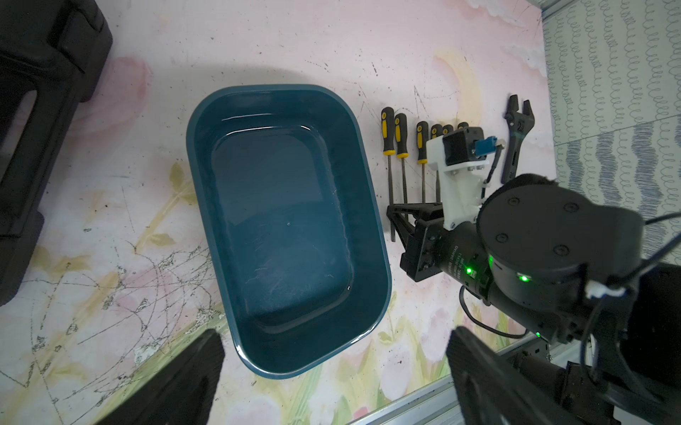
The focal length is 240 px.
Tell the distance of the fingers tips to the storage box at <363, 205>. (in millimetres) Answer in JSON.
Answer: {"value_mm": 201}
